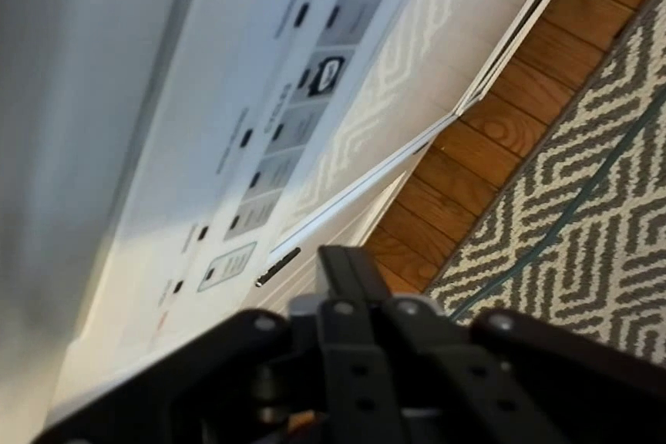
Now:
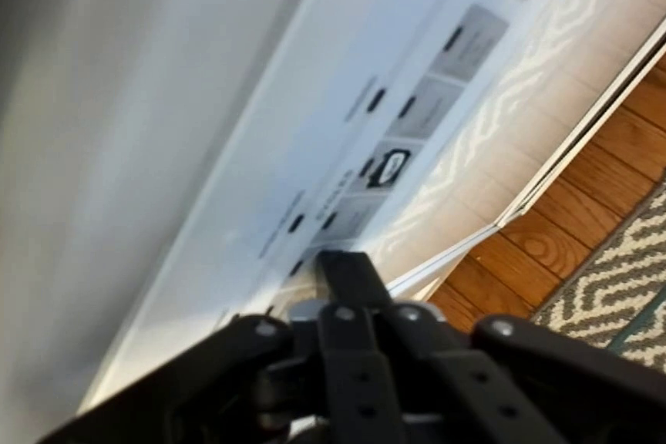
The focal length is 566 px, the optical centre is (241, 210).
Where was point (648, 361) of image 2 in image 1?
[604, 225]
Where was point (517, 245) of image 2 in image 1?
[478, 130]
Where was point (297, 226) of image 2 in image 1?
[248, 140]
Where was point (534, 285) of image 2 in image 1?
[497, 167]
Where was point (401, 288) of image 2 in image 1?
[365, 186]
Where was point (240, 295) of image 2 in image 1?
[207, 208]
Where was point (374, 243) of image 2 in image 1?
[323, 147]
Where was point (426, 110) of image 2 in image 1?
[352, 17]
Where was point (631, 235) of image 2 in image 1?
[584, 106]
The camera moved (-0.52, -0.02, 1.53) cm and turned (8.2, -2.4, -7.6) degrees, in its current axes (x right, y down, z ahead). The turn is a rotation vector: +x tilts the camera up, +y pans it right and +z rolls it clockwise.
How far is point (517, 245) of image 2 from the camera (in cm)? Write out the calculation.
Match in image 1: (478, 130)
Lens distortion: small
Corrected for the turn = (478, 130) rotated by (-8.2, 2.4, 7.6) degrees = (508, 245)
Shift in x = 508 - 517 = -9 px, too small to triangulate
Depth: about 80.2 cm
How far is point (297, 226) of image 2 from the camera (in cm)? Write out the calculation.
Match in image 1: (248, 140)
Lens distortion: small
Corrected for the turn = (248, 140) rotated by (-8.2, 2.4, 7.6) degrees = (275, 224)
Shift in x = 275 - 297 = -22 px
Pixels from centre = 275 - 241 = 34 px
Depth = (focal length * move right - pixels from centre * move ahead) / shift = (566 * (-0.52) - 34 * 1.53) / (-22) = (-294.32 - 52.02) / (-22) = -346.34 / (-22) = 15.7 cm
